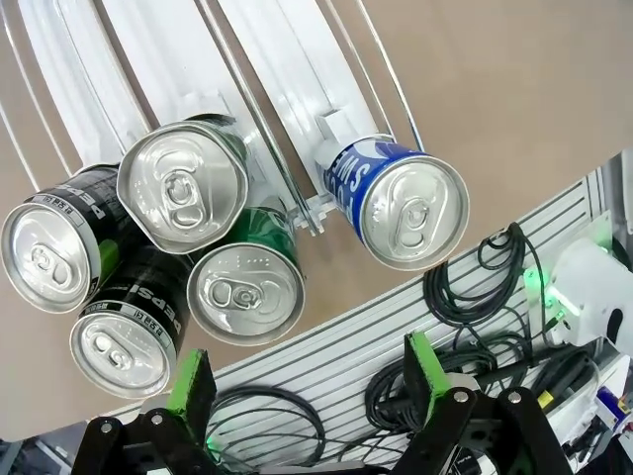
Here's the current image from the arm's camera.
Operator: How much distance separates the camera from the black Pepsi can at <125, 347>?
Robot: Somewhere near 146 mm.
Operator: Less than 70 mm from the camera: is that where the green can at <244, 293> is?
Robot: Nope
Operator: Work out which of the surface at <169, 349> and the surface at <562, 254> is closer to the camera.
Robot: Closer: the surface at <169, 349>
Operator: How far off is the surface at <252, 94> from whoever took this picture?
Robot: The surface at <252, 94> sits about 243 mm away.
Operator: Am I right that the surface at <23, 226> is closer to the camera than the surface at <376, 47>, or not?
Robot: Yep
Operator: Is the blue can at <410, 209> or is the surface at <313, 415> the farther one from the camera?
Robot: The farther one is the surface at <313, 415>.
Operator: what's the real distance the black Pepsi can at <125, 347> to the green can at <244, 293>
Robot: Roughly 65 mm in a straight line.
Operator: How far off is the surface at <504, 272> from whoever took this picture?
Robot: Around 514 mm.
